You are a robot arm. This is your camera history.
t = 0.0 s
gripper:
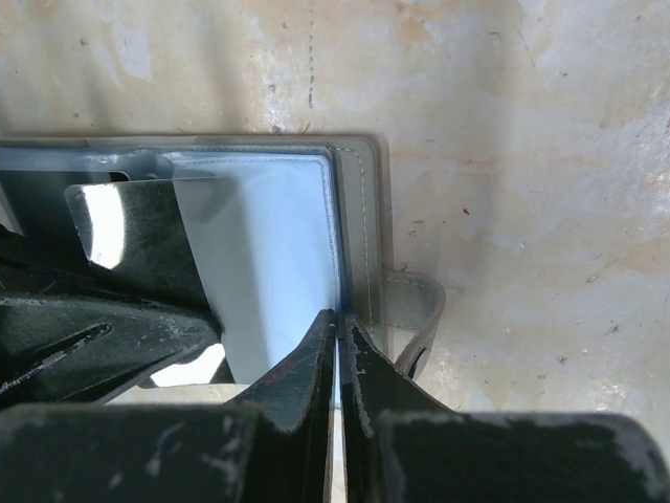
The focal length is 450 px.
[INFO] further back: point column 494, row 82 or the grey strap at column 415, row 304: grey strap at column 415, row 304
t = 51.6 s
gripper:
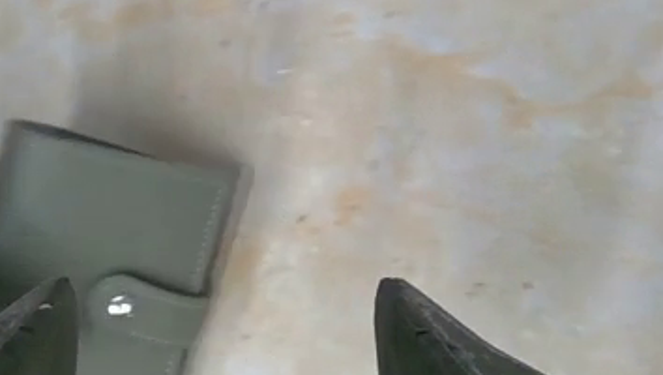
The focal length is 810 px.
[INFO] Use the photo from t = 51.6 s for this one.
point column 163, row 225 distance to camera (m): 0.264
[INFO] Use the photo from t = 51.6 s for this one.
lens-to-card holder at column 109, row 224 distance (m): 0.260
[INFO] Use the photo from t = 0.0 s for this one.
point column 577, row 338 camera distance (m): 0.128
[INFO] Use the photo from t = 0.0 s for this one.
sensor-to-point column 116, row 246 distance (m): 0.156
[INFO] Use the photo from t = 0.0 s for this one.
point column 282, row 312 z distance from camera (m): 0.155
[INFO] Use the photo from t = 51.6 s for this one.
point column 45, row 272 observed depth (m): 0.261
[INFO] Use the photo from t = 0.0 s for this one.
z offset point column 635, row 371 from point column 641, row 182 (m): 0.021
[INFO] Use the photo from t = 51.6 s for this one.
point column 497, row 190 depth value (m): 0.244
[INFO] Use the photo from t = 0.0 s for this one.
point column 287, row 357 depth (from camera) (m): 0.100
